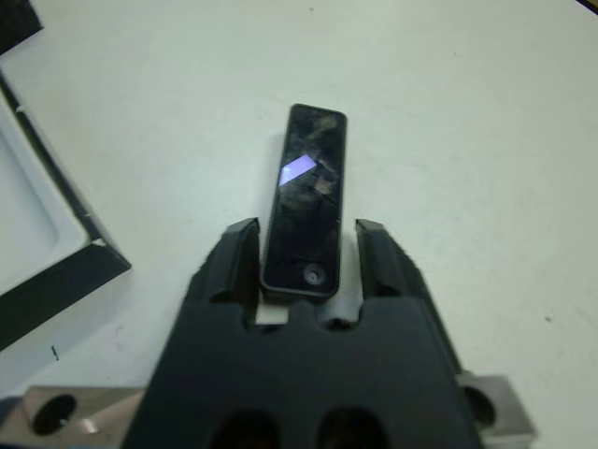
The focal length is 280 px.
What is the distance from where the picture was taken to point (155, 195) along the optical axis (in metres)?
0.111

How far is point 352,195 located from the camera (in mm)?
127

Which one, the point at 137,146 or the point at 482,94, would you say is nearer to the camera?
the point at 137,146

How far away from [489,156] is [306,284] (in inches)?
5.31

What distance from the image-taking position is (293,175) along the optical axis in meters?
0.107

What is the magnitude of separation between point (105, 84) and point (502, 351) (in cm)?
21.1

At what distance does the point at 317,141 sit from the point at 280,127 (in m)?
0.032

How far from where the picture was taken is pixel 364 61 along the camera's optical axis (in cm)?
17.4

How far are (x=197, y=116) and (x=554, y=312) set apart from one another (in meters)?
0.184

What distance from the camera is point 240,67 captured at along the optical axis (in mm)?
152

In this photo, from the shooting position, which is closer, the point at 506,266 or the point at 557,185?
the point at 506,266

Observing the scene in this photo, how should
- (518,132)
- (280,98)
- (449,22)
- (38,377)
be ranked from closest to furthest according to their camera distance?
(38,377)
(280,98)
(518,132)
(449,22)

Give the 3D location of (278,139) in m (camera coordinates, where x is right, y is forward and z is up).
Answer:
(-0.014, 0.134, 0.049)

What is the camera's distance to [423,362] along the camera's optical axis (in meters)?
0.051

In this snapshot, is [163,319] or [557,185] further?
[557,185]

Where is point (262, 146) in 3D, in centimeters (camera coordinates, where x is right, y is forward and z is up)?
(-2.2, 13.1, 4.4)

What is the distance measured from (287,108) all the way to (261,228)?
71mm

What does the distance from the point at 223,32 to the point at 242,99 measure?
0.058 meters

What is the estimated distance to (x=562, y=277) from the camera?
0.127m

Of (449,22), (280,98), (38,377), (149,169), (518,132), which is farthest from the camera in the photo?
(449,22)

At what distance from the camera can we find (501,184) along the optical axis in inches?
5.77

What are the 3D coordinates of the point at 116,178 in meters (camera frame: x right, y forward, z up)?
(-0.078, 0.112, 0.025)

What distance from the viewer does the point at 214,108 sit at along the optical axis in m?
0.136
